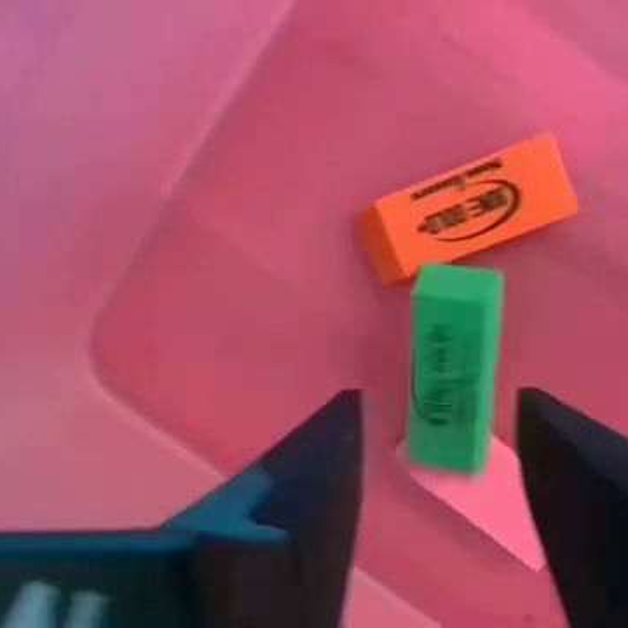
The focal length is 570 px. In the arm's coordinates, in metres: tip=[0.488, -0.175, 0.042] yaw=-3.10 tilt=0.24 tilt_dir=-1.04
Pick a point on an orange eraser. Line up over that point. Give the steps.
Orange eraser: pixel (505, 194)
Going straight down, the gripper lands at: (450, 385)
Offset right in the picture ~ 0.012 m
Offset up in the picture ~ 0.044 m
Picture right, in the arm's axes = (cos(yaw), sin(yaw)) = (cos(-3.10), sin(-3.10)) = (-0.999, -0.042)
Picture up, in the arm's axes = (-sin(yaw), cos(yaw)) = (0.042, -0.999)
Move = offset right * picture right + offset up * picture up = 0.012 * (-0.999, -0.042) + 0.044 * (0.042, -0.999) = (-0.010, -0.044) m
Target = tip + move = (0.488, -0.175) + (-0.010, -0.044) = (0.478, -0.219) m
Distance to move = sqrt((-0.010)**2 + (-0.044)**2) = 0.045 m
Already lined up (within 0.02 m)? 0.045 >= 0.02, so no
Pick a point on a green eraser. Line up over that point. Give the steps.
Green eraser: pixel (457, 293)
Going straight down, the gripper lands at: (450, 385)
Offset right in the picture ~ 0.001 m
Offset up in the picture ~ 0.021 m
Picture right, in the arm's axes = (cos(yaw), sin(yaw)) = (cos(-3.10), sin(-3.10)) = (-0.999, -0.042)
Picture up, in the arm's axes = (-sin(yaw), cos(yaw)) = (0.042, -0.999)
Move = offset right * picture right + offset up * picture up = 0.001 * (-0.999, -0.042) + 0.021 * (0.042, -0.999) = (0.000, -0.021) m
Target = tip + move = (0.488, -0.175) + (0.000, -0.021) = (0.488, -0.196) m
Distance to move = sqrt(0.000**2 + (-0.021)**2) = 0.021 m
Already lined up (within 0.02 m)? 0.021 >= 0.02, so no
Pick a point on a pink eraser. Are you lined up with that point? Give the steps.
Pink eraser: pixel (484, 496)
Going straight down, the gripper lands at: (450, 385)
Offset right in the picture ~ 0.009 m
Offset up in the picture ~ -0.034 m
Picture right, in the arm's axes = (cos(yaw), sin(yaw)) = (cos(-3.10), sin(-3.10)) = (-0.999, -0.042)
Picture up, in the arm's axes = (-sin(yaw), cos(yaw)) = (0.042, -0.999)
Move = offset right * picture right + offset up * picture up = 0.009 * (-0.999, -0.042) + (-0.034) * (0.042, -0.999) = (-0.010, 0.034) m
Target = tip + move = (0.488, -0.175) + (-0.010, 0.034) = (0.478, -0.141) m
Distance to move = sqrt((-0.010)**2 + 0.034**2) = 0.035 m
Lined up (within 0.02 m)? 0.035 >= 0.02, so no
